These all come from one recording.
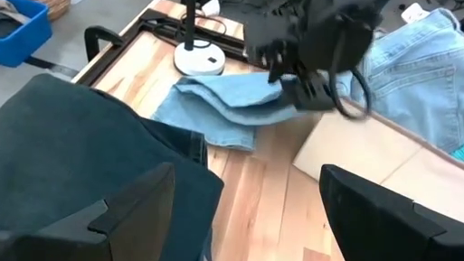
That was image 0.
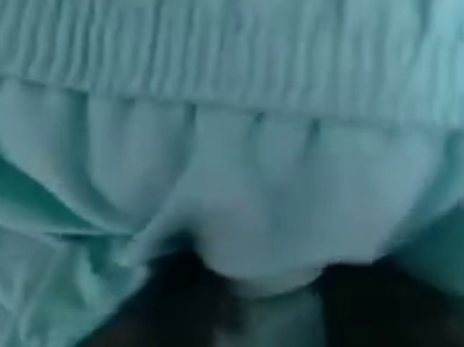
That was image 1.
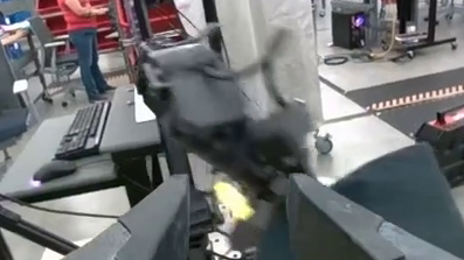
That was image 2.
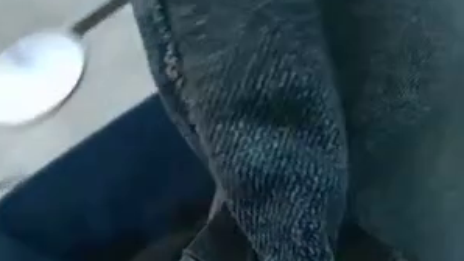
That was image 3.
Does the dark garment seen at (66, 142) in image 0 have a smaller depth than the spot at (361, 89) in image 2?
yes
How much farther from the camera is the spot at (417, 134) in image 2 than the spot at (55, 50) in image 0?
45 centimeters
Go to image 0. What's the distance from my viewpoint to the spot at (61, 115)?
34 centimeters
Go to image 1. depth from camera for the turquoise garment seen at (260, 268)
9 centimeters
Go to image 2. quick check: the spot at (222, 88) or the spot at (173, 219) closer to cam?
the spot at (173, 219)
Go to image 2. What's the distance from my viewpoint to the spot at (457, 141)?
226 centimeters
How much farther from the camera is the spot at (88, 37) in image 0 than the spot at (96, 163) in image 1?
61 centimeters
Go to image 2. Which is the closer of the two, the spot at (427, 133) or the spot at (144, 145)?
the spot at (144, 145)
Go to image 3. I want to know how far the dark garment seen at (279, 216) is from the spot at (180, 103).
3 centimeters
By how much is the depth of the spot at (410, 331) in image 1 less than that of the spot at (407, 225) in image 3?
7 centimeters
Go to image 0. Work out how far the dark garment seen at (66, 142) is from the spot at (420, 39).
56 centimeters
